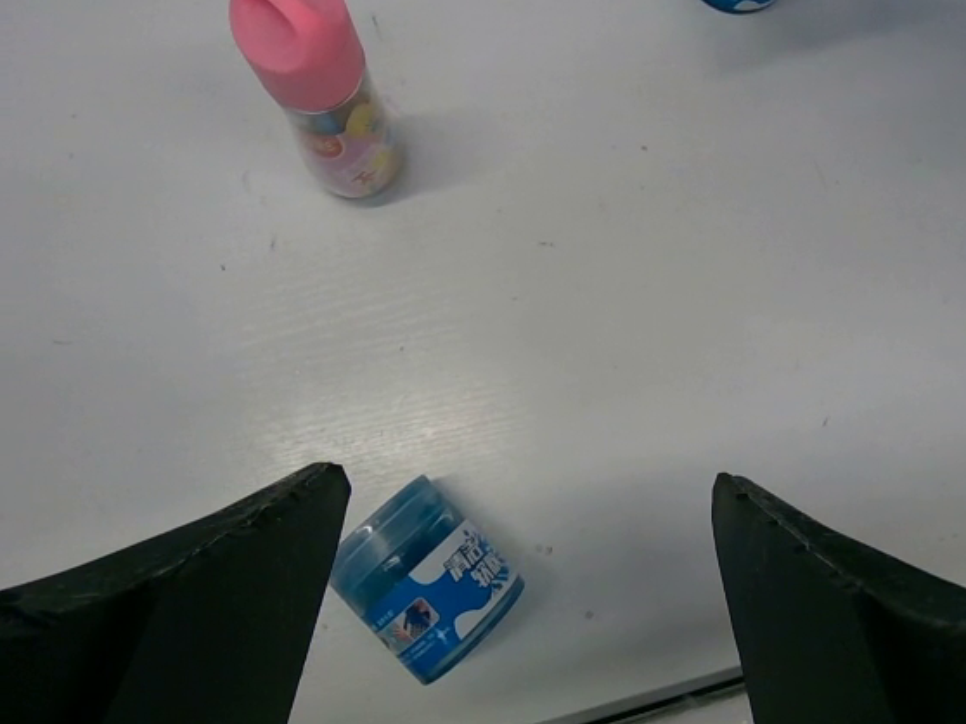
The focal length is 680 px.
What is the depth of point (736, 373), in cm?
36.3
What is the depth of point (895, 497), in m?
0.363
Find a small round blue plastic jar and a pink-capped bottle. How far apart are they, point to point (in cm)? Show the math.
Small round blue plastic jar: pixel (419, 574), depth ≈ 28.2 cm
Pink-capped bottle: pixel (296, 37), depth ≈ 23.4 cm
Gap across the image ≈ 20.1 cm
Depth gap = 28.2 - 23.4 = 4.8 cm
Distance = √(gap across the image² + depth gap²) = √(20.1² + 4.8²) = 20.7 cm
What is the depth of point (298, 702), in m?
0.333
